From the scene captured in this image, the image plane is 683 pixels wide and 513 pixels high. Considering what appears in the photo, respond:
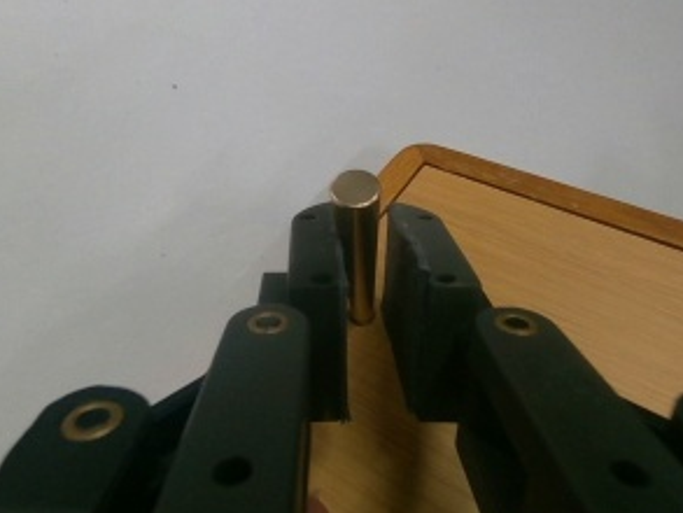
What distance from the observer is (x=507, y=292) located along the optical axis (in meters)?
0.108

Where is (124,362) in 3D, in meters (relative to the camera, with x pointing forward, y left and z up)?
(0.115, 0.050, -0.024)

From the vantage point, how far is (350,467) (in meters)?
0.088

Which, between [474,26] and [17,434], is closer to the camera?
[17,434]

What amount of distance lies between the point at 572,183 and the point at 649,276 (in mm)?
87

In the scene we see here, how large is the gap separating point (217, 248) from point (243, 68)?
0.215ft

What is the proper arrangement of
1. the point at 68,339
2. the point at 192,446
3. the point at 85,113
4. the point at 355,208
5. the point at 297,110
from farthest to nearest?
1. the point at 297,110
2. the point at 85,113
3. the point at 68,339
4. the point at 355,208
5. the point at 192,446

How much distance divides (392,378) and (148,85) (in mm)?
113

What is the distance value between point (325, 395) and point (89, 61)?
4.98 inches

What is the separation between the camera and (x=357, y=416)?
0.312ft

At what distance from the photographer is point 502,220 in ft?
0.397

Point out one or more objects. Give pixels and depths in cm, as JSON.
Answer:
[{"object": "brass peg", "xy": [355, 197], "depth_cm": 9.1}, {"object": "block", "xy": [581, 285], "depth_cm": 10.7}]

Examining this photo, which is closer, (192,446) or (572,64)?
(192,446)

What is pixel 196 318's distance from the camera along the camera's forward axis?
0.409ft

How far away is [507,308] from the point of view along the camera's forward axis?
0.074 metres

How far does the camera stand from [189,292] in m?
0.127

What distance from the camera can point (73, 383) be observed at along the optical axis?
0.361 feet

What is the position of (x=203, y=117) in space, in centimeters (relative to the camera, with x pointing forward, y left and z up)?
(15.1, 4.1, 4.2)
